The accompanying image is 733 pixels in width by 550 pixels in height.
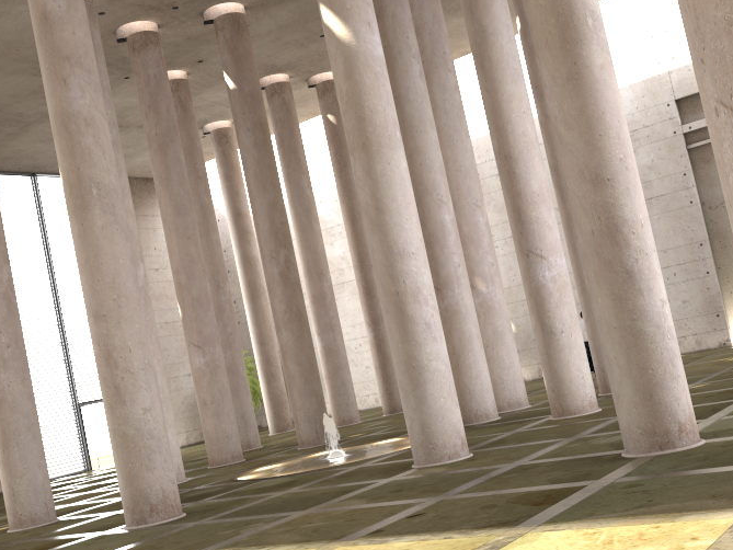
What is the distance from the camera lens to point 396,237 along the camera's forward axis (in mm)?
13750

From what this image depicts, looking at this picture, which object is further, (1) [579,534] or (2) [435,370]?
(2) [435,370]

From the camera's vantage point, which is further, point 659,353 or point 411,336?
point 411,336

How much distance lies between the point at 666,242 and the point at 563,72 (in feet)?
64.5

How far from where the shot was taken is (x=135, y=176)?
3730 centimetres

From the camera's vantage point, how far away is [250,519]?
11663mm

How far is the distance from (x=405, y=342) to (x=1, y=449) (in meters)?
7.62

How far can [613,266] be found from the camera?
1052cm

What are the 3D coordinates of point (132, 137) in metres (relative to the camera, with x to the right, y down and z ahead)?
(-7.73, -4.53, 31.95)

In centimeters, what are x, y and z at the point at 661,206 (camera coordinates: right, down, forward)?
(875, -203, 2921)

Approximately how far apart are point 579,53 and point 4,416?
1133 centimetres

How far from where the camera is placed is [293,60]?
27855 millimetres

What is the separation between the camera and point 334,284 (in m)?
36.1

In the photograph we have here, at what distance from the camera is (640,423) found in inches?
410

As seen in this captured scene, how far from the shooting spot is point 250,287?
104ft

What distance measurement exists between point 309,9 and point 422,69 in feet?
18.2

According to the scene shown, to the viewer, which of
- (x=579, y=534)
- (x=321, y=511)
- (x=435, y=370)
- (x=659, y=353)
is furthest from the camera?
(x=435, y=370)

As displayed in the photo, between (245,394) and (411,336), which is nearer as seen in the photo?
(411,336)

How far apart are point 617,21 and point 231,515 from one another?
22.4 metres

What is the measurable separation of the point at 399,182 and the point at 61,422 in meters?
22.1

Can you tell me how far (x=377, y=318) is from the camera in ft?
95.0

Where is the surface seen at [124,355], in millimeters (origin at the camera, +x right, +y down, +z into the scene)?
(-3364, 1119, 13374)

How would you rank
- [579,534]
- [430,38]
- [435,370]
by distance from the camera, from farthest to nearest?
1. [430,38]
2. [435,370]
3. [579,534]
